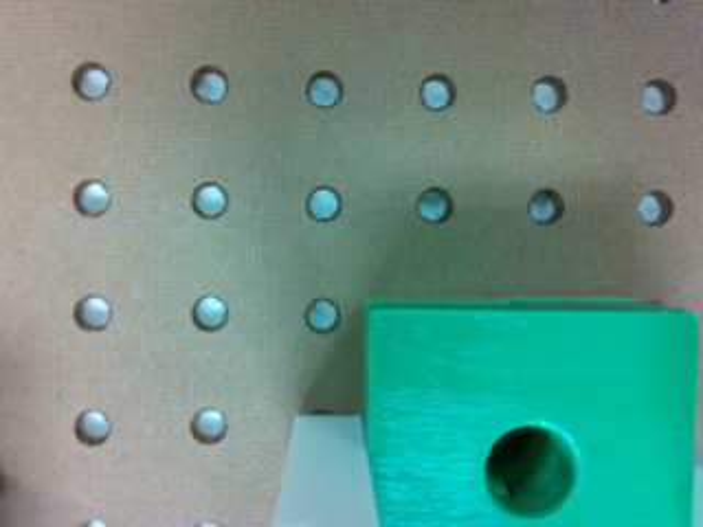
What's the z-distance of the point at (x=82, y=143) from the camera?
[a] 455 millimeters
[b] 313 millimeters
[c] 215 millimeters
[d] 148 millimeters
[d]

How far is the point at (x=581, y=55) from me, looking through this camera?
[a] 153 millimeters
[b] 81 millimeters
[a]

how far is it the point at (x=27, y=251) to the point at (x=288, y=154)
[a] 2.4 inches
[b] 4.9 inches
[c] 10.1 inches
[a]

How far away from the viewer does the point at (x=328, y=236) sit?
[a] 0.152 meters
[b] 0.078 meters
[a]

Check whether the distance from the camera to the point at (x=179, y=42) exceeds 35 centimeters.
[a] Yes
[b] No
[b]

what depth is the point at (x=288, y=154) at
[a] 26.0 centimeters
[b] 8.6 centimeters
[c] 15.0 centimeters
[c]

